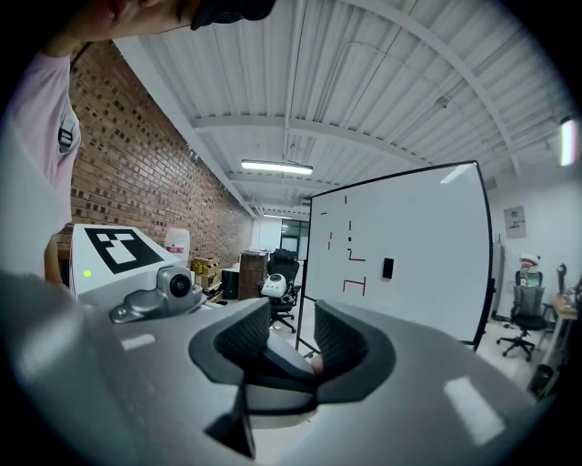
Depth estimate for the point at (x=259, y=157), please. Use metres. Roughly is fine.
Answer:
Its depth is about 2.4 meters.
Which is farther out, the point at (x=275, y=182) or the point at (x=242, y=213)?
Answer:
The farther one is the point at (x=242, y=213).
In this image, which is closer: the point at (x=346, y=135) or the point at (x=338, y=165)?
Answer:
Looks like the point at (x=346, y=135).
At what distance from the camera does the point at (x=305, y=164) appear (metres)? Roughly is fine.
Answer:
Close to 2.6 meters.
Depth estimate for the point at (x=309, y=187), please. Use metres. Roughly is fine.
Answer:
3.1 meters or so.
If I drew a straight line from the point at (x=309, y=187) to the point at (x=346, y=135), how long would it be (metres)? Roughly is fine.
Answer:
About 1.6 meters apart.
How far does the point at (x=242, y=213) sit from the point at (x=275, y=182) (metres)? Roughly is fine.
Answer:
Roughly 1.8 meters.
